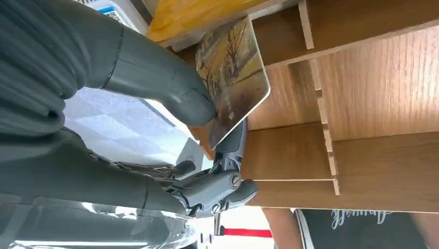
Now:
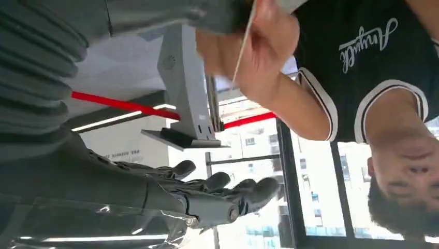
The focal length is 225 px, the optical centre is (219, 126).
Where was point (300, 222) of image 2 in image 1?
out of view
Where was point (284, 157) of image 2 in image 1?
out of view
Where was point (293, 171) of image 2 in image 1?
out of view
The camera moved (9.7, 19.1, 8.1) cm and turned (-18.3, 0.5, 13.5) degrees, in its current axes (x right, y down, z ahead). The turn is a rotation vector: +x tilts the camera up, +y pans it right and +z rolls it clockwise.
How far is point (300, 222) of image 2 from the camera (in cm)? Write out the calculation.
Same point in image 1: out of view, so can't triangulate
Estimated depth: about 315.6 cm
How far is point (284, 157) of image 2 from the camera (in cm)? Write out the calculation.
Same point in image 1: out of view, so can't triangulate
Estimated depth: about 332.8 cm
